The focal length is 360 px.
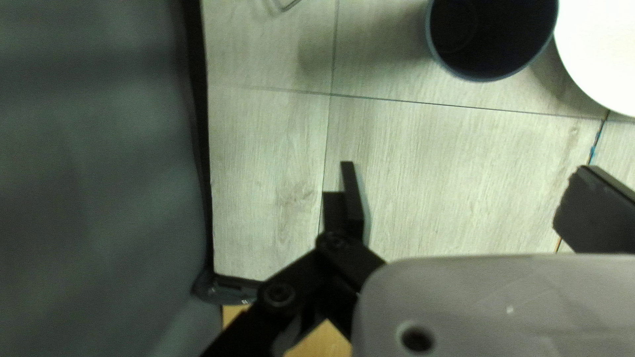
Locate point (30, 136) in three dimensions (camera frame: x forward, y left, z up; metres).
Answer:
(0.282, 0.226, 0.034)

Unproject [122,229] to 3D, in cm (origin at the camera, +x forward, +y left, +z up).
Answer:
(38.0, 20.5, -5.4)

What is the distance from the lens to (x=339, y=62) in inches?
16.20

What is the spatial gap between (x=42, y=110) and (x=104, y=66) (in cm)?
7.9

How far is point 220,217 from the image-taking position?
51.3 centimetres

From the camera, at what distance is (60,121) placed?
1.003 feet

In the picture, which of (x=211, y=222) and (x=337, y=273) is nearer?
(x=337, y=273)

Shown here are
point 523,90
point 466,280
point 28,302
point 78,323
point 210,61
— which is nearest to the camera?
point 466,280

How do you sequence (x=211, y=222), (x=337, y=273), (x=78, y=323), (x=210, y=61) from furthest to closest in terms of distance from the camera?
(x=211, y=222), (x=210, y=61), (x=78, y=323), (x=337, y=273)

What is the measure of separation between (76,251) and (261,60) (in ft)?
0.907

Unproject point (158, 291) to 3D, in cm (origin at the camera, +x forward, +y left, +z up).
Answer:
(44.0, 19.4, -14.0)

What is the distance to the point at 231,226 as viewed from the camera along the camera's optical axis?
1.694ft

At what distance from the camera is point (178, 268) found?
1.566 ft

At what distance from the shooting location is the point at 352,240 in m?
0.106

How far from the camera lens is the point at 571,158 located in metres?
0.412

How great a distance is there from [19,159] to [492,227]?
19.57 inches

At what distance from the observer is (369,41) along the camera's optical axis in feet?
1.306

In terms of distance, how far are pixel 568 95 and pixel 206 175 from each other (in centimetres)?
44.8

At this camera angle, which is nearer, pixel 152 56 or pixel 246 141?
pixel 152 56

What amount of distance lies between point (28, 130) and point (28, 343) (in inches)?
6.80

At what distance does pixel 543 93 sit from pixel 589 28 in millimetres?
72

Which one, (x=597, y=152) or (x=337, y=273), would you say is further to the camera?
(x=597, y=152)

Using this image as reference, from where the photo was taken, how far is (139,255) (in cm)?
40.6
